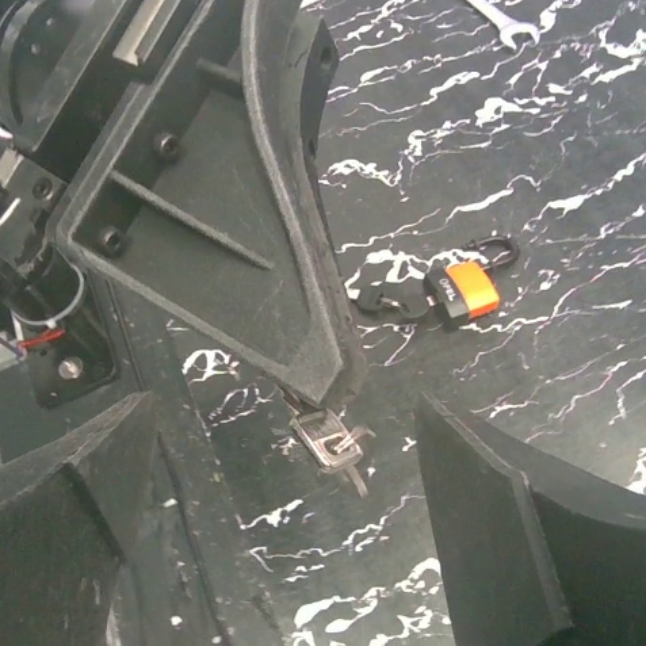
Which way should I jog the tool to line it up with the small orange padlock at (x=466, y=289), left or right? -> right
The small orange padlock at (x=466, y=289) — how far ahead of the fingertips along the approach axis? A rough figure will do. -> 0.22 m
